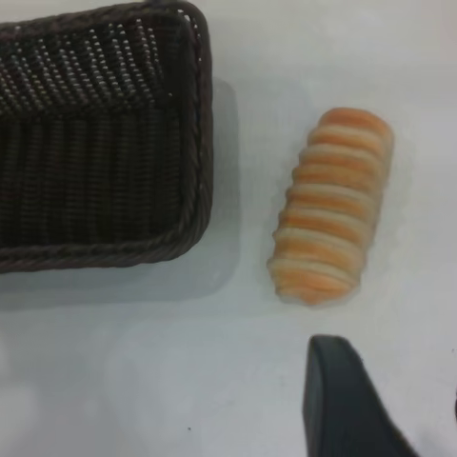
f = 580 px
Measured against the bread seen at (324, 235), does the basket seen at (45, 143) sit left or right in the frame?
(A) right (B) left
(B) left
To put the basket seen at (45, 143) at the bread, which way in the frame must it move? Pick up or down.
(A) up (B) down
(B) down
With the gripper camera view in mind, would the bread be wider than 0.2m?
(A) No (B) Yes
(A) No
